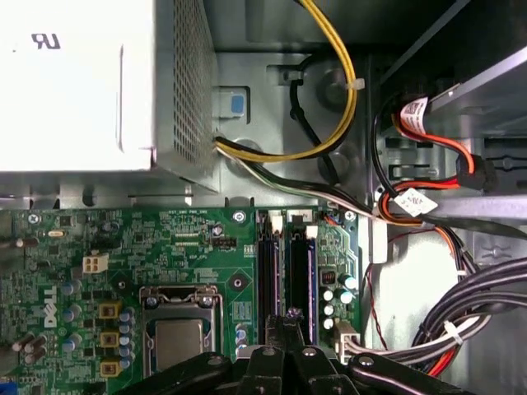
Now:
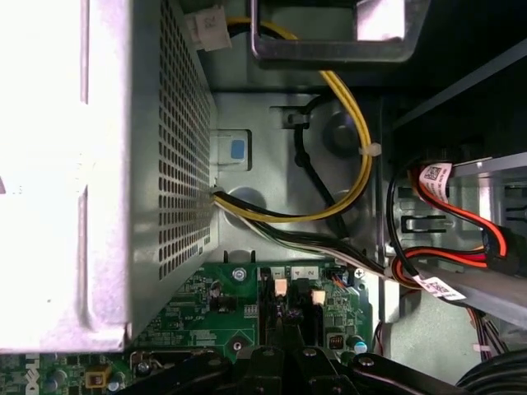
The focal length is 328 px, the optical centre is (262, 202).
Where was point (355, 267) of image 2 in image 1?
[346, 209]
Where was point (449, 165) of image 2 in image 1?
[425, 99]
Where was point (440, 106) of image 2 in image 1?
[419, 51]
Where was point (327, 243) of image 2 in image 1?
[320, 188]
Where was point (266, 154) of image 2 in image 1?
[263, 109]
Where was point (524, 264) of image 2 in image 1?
[490, 179]
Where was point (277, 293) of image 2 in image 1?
[274, 229]
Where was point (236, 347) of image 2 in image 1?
[237, 284]
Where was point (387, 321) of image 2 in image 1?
[376, 262]
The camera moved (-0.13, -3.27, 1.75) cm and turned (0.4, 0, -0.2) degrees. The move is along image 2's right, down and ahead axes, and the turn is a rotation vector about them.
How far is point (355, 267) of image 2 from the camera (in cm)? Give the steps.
Match in image 1: (346, 209)
Lens distortion: small
Corrected for the turn = (346, 209) rotated by (-0.4, 0, 0.2) degrees = (346, 212)
Shift in y = 212 - 267 = -55 px
Pixels from centre = 212 - 202 = 10 px
Depth = (focal length * move down - pixels from centre * move ahead) / shift = (328 * (-3.27) - 10 * 1.75) / (-55) = (-1072.56 - 17.5) / (-55) = -1090.06 / (-55) = 19.8 cm
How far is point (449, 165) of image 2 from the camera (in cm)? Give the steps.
Match in image 1: (425, 99)
Lens distortion: small
Corrected for the turn = (425, 99) rotated by (-0.4, 0, 0.2) degrees = (425, 102)
Shift in y = 102 - 165 = -63 px
Pixels from centre = 102 - 202 = -100 px
Depth = (focal length * move down - pixels from centre * move ahead) / shift = (328 * (-3.27) - (-100) * 1.75) / (-63) = (-1072.56 - (-175)) / (-63) = -897.56 / (-63) = 14.2 cm
